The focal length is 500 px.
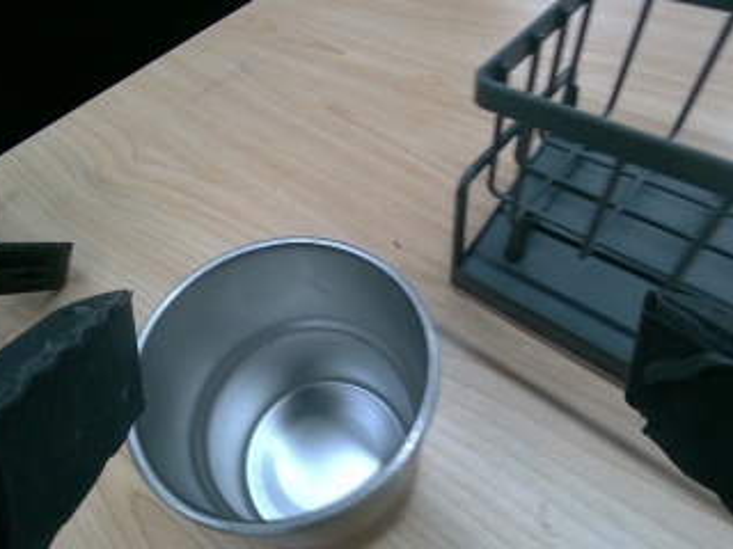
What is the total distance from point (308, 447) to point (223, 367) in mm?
49

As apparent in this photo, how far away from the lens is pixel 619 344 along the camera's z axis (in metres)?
0.190

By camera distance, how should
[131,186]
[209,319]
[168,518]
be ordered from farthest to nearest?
[131,186], [168,518], [209,319]

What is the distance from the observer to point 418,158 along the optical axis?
11.14 inches

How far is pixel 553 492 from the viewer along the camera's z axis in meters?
0.174

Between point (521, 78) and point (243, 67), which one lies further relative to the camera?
point (243, 67)

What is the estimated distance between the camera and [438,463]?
18.4 centimetres

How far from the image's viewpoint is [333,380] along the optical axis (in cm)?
20.1

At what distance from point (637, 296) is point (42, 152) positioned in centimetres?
36.3

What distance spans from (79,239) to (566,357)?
0.850 feet

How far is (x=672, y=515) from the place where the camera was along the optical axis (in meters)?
0.167

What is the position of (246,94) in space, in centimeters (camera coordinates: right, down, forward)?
(-8.3, -12.4, 33.9)

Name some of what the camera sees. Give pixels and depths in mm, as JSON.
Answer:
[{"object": "steel cup", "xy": [285, 387], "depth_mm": 195}]

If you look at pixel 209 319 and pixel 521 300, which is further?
pixel 521 300

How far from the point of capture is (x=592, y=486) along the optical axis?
0.175 meters

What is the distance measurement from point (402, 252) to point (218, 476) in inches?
5.15

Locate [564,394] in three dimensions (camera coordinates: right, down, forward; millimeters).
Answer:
(76, 46, 195)

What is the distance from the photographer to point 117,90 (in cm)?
36.3
